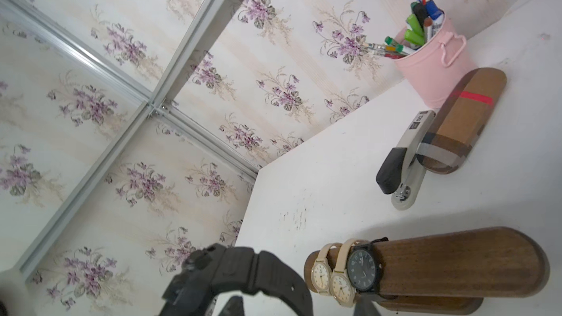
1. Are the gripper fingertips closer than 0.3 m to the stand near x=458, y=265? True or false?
true
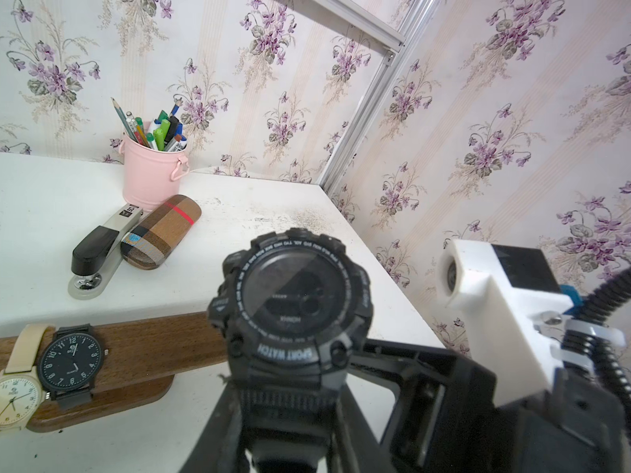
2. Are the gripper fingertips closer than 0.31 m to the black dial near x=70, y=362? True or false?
true
